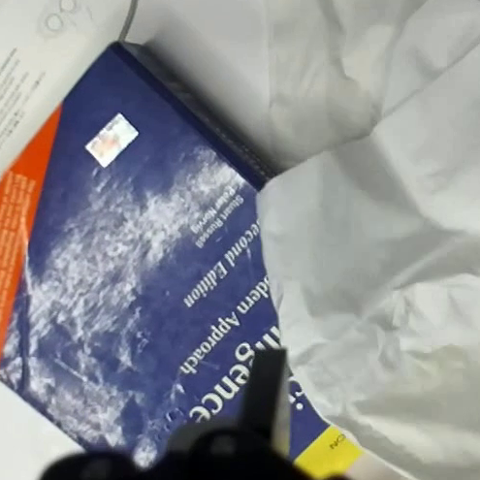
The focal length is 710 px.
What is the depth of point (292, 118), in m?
0.388
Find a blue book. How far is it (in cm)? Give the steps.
Position in the image: (94, 287)
Edges: (29, 404), (239, 144)
Apparent span = √((239 - 29)² + (404 - 144)²) = 334 px
Real span ≈ 18.0 cm
Depth = focal length · real span / apparent span = 710 · 18.0 / 334 = 38.3 cm
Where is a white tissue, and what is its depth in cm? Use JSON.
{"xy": [469, 268], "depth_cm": 32.4}
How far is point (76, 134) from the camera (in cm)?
35.7
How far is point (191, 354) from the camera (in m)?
0.380
